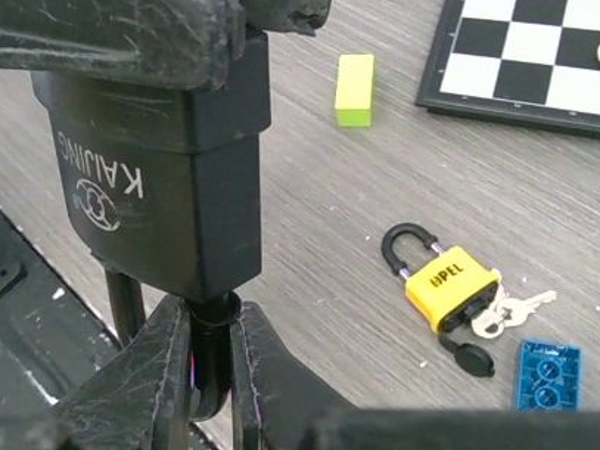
* **the black lock seen at column 158, row 148 depth:** 10.8 centimeters.
* **estimated width of the yellow lock seen at column 453, row 285:** 4.6 centimeters.
* **the yellow lock seen at column 453, row 285 depth from viewpoint:** 38.8 centimeters.
* **the black lock seen at column 158, row 148 to the yellow lock seen at column 453, row 285 straight line:** 32.2 centimeters.
